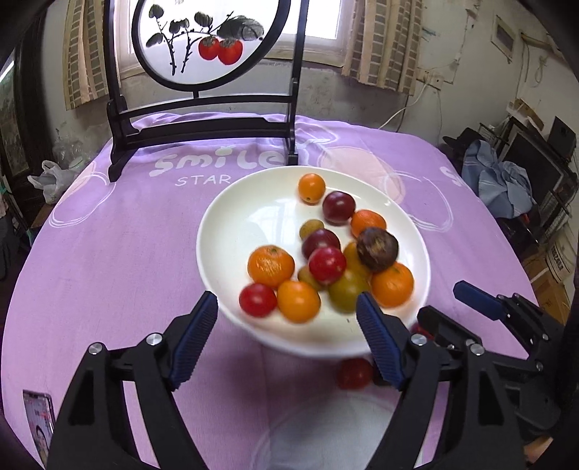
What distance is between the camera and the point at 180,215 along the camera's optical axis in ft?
0.87

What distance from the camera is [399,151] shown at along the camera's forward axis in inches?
17.13

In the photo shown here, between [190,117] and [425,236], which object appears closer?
[425,236]

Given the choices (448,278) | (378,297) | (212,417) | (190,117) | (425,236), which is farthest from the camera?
(190,117)

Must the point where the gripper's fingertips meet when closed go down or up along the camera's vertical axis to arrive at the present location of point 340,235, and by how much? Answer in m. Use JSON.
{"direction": "up", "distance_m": 0.037}

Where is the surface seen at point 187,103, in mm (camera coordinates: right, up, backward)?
(-173, 235, -311)

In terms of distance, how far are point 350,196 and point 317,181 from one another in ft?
0.16

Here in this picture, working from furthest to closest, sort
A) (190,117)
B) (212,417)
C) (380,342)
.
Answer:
(190,117)
(212,417)
(380,342)

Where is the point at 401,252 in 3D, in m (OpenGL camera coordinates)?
(0.143, -0.019, -0.249)

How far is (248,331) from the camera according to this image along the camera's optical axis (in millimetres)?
154

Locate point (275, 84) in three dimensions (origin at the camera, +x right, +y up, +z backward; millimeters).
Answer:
(-45, 675, -811)

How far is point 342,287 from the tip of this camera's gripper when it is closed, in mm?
70

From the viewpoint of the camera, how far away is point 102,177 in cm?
31.3

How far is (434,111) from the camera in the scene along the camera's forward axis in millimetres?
869

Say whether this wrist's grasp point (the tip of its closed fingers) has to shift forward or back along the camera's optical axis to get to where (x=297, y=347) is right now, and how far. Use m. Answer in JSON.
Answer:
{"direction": "forward", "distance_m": 0.019}

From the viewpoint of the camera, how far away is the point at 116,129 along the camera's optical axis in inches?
11.68

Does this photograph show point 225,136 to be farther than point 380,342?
Yes

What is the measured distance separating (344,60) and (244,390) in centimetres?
109.2

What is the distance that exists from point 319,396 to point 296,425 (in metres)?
0.03

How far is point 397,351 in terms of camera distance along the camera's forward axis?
68mm

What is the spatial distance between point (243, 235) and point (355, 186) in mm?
174

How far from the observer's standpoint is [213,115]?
47.3 cm

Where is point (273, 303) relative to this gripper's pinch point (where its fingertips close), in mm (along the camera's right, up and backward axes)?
(-10, -19, -45)

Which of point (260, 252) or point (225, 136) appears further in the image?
point (225, 136)

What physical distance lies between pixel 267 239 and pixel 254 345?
119mm

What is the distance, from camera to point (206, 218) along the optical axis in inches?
8.95

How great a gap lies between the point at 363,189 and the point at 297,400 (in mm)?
274
